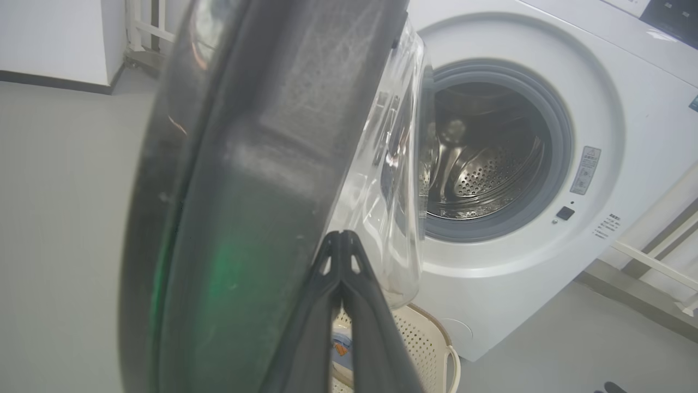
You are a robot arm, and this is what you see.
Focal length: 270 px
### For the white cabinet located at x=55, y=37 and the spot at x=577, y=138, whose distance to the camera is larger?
The white cabinet located at x=55, y=37

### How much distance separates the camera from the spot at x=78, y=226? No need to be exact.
62 cm

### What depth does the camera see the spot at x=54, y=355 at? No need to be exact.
42 cm

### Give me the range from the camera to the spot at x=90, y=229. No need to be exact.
63 cm

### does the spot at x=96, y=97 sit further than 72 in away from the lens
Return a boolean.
False

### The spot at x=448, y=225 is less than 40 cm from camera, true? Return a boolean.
False

